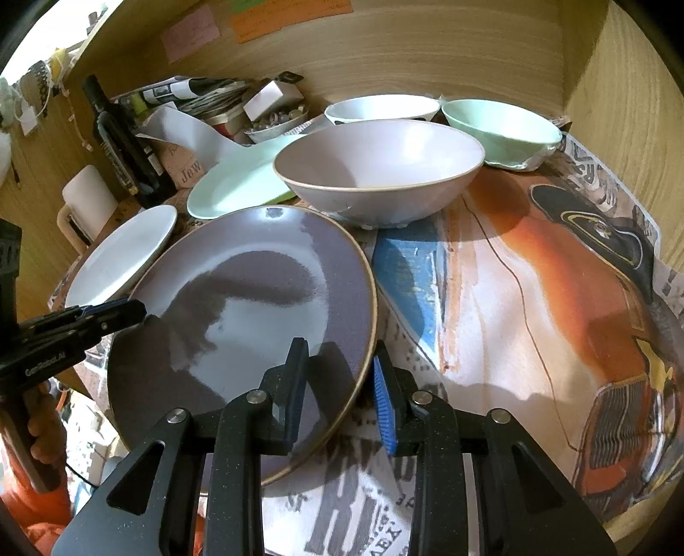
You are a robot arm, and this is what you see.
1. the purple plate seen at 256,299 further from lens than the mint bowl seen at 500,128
no
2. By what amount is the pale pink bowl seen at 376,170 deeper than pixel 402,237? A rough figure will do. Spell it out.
six centimetres
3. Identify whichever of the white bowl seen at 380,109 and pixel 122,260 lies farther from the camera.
the white bowl seen at 380,109
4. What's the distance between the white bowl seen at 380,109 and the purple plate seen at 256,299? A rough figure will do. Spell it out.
thirty-two centimetres
